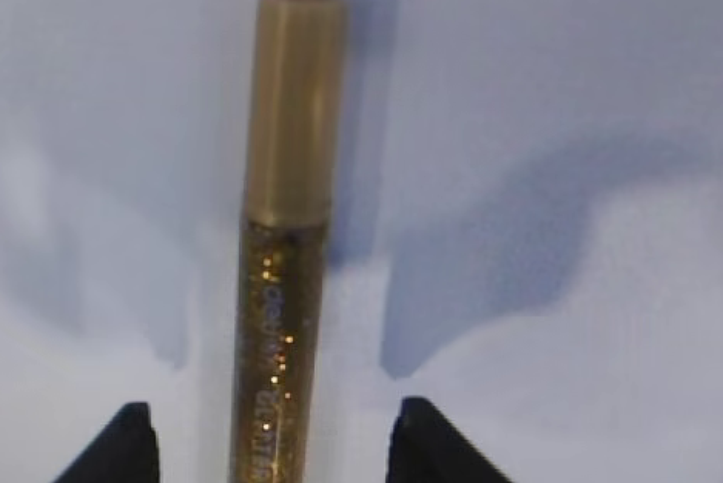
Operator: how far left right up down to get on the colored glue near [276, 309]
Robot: right by 0.001 meters, then up by 0.017 meters
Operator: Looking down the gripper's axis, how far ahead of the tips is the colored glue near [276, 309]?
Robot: 0.007 meters
